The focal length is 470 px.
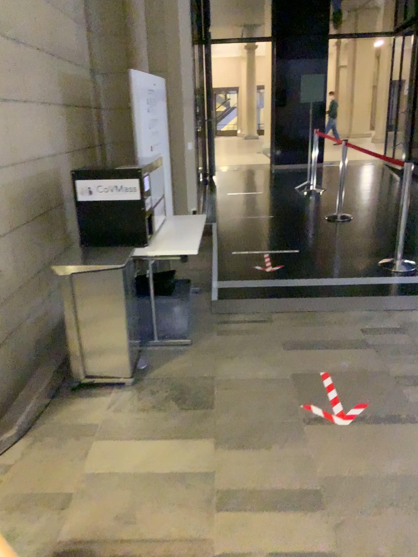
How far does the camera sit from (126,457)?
218 centimetres

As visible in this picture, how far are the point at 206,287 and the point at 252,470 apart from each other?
7.64 ft

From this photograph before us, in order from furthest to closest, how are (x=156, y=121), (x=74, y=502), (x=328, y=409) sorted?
(x=156, y=121), (x=328, y=409), (x=74, y=502)

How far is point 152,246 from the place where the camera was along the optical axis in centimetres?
307

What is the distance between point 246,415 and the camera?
8.05ft

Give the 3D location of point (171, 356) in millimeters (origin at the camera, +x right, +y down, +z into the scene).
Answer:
(-240, 563, 3100)

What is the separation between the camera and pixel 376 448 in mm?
2180

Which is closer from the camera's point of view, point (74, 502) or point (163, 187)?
point (74, 502)

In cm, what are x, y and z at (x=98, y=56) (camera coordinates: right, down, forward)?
(-110, -216, 466)

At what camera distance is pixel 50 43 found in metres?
3.61

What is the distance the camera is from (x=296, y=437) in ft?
7.45

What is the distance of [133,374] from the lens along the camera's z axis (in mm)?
2861

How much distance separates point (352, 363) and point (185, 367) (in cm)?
106

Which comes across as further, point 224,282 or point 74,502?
point 224,282

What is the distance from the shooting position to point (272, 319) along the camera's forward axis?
142 inches

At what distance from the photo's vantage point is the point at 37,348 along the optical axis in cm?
324

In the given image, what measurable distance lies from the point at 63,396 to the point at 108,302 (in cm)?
61

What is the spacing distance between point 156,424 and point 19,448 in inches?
26.3

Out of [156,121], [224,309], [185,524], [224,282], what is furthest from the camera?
[156,121]

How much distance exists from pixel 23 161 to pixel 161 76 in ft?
8.06

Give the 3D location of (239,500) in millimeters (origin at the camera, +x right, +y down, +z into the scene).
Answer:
(129, 936, 1909)

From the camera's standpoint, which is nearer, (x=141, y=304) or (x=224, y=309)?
(x=141, y=304)

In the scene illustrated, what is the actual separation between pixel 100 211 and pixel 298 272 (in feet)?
7.04
